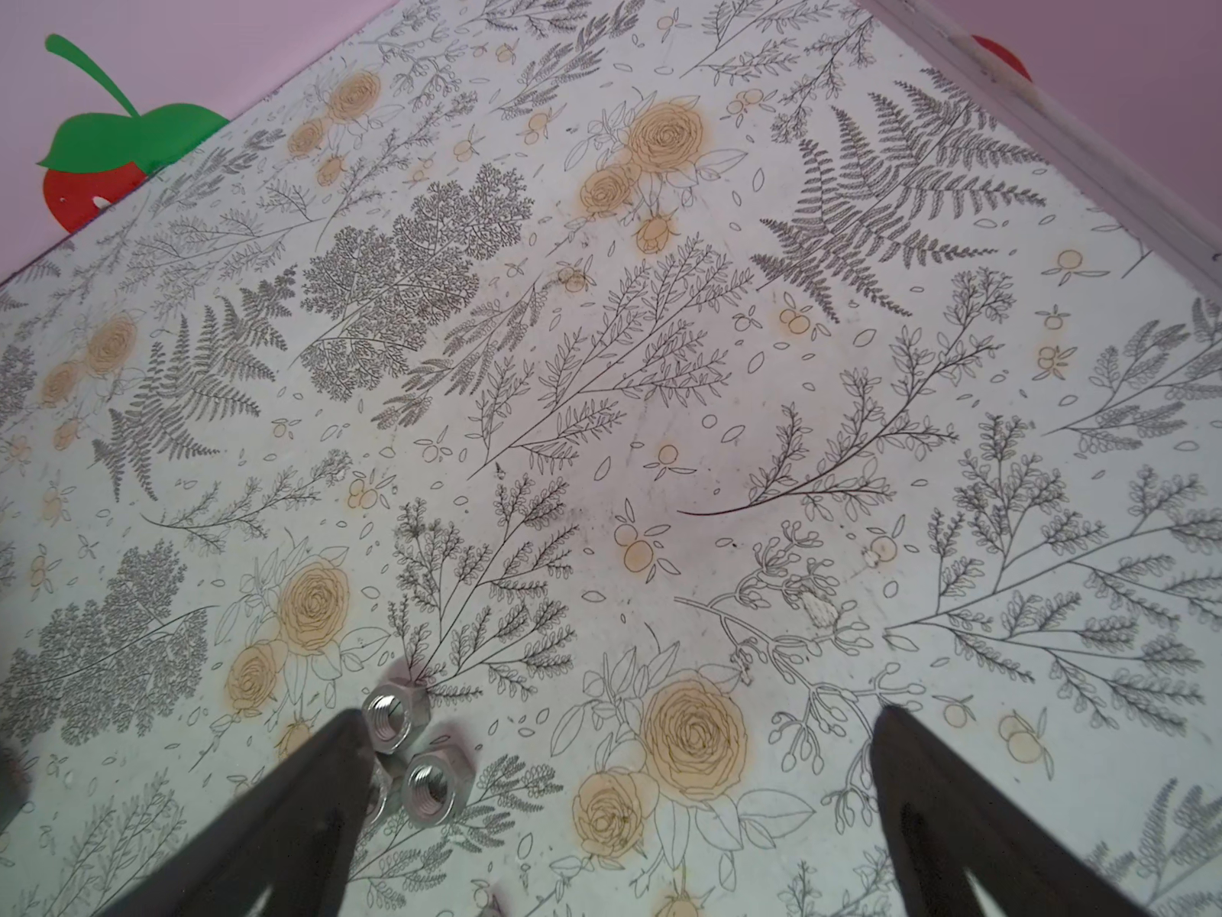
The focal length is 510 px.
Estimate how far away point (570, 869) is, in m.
0.191
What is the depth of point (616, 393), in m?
0.240
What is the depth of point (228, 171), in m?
0.353
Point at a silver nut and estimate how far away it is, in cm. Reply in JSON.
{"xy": [439, 772], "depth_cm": 20.7}
